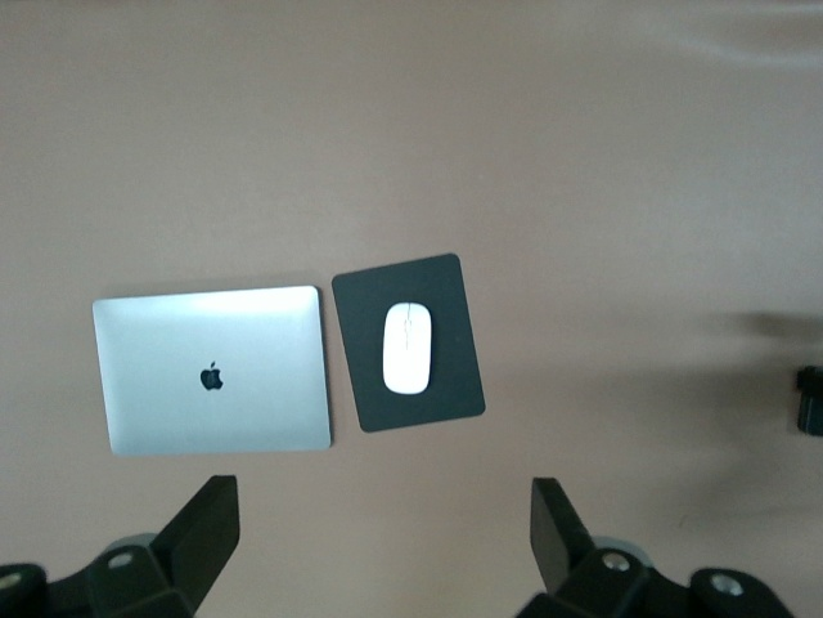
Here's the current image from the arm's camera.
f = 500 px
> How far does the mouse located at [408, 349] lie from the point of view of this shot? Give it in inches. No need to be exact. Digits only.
24
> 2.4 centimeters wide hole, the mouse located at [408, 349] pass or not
nope
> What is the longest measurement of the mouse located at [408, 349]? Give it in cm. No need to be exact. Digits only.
11
